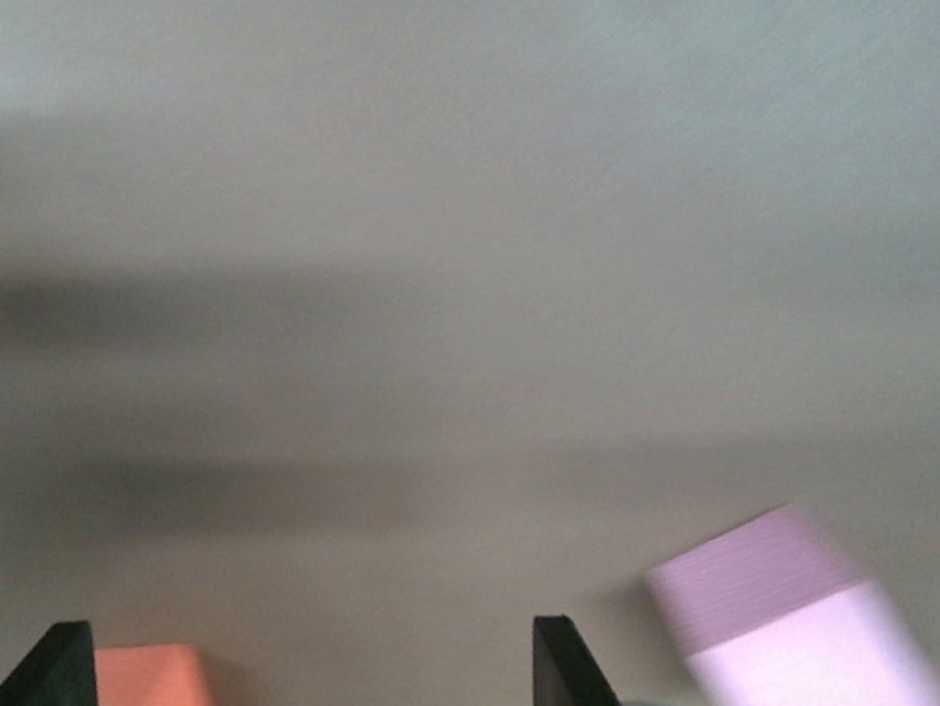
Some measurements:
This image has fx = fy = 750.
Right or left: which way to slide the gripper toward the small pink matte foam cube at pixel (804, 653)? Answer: right
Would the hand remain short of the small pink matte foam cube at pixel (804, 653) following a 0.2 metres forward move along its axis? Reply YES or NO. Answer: NO
